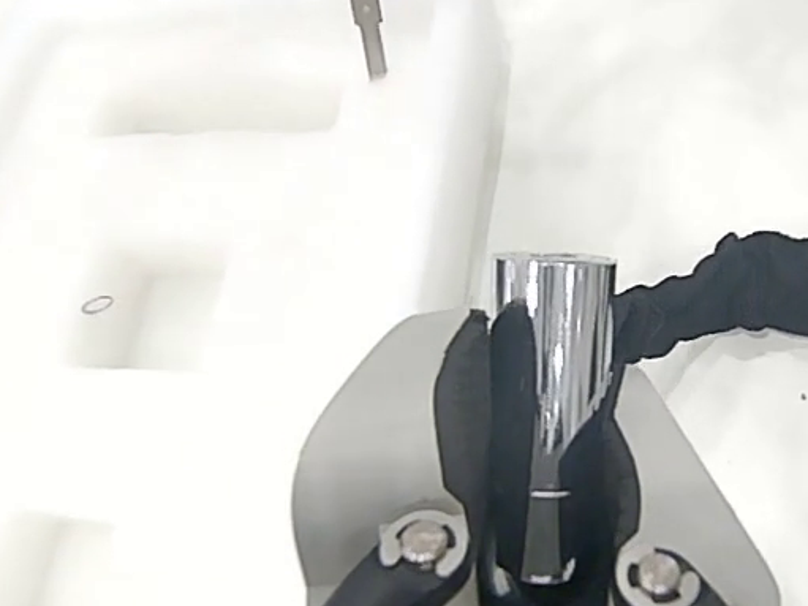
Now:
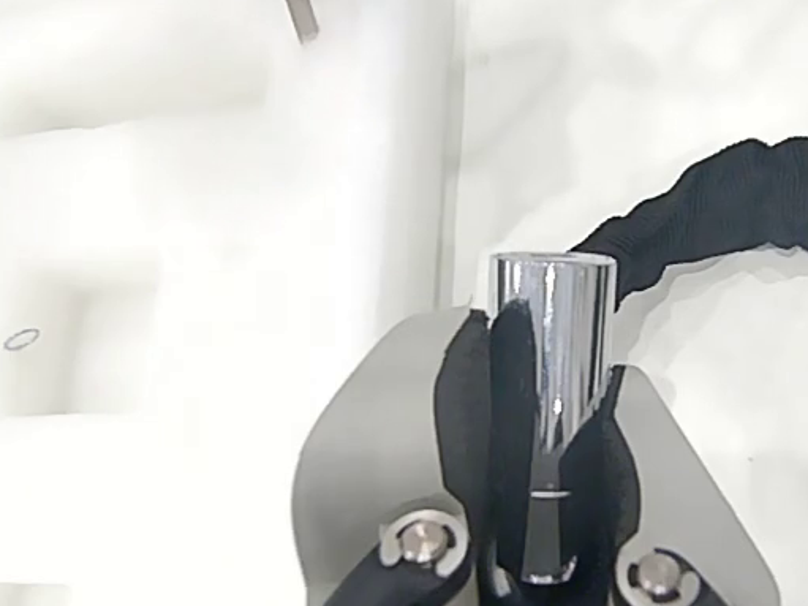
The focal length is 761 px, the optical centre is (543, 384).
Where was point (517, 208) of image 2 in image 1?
[539, 236]
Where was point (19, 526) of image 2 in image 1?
[76, 462]
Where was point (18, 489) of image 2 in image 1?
[78, 431]
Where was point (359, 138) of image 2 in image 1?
[412, 162]
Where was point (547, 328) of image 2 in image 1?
moved
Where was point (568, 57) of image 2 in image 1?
[594, 116]
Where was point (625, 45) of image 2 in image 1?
[644, 110]
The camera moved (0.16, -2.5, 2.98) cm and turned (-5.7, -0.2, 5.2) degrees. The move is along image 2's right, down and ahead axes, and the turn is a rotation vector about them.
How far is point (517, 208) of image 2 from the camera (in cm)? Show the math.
In image 1: (539, 236)
Lens distortion: small
Corrected for the turn = (539, 236) rotated by (5.7, 0.2, -5.2) degrees = (524, 157)
Disparity in y = 157 - 208 = -51 px
Pixels from centre = 157 - 384 = -227 px
Depth = (focal length · move down - pixels from centre · move ahead) / disparity = (761 · (-2.5) - (-227) · 2.98) / (-51) = (-1902.5 - (-676.46)) / (-51) = -1226.04 / (-51) = 24.0 cm
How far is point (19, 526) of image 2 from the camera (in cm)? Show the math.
In image 1: (76, 462)
Lens distortion: too large to triangulate
Estimated depth ≈ 20.3 cm
